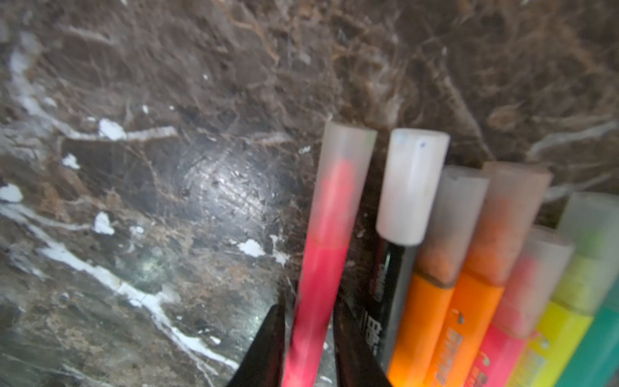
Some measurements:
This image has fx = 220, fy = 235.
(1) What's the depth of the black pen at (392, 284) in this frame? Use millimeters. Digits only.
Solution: 74
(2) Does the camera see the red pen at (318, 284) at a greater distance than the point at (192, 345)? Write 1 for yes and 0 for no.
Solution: 0
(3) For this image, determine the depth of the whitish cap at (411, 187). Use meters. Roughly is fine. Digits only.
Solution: 0.06
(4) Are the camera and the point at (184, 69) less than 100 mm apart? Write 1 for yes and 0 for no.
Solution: 1
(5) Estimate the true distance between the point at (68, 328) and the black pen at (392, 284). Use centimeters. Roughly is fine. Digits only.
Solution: 17
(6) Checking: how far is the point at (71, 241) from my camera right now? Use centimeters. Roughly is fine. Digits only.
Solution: 9
